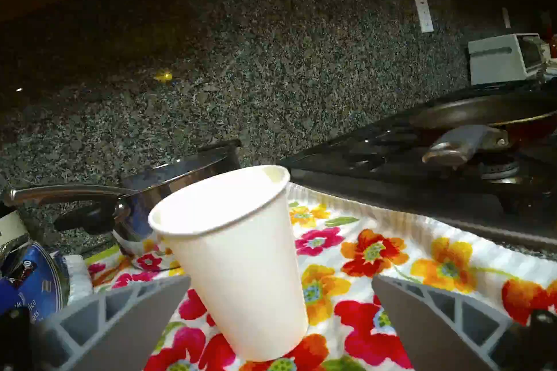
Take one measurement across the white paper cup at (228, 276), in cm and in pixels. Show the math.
True span ≈ 12.1 cm
Opposite edges: (216, 175), (239, 356)
Span in pixels = √((239 − 216)² + (356 − 175)²) = 182 px
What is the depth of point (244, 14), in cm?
56.5
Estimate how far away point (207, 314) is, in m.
0.23
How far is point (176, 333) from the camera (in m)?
0.21
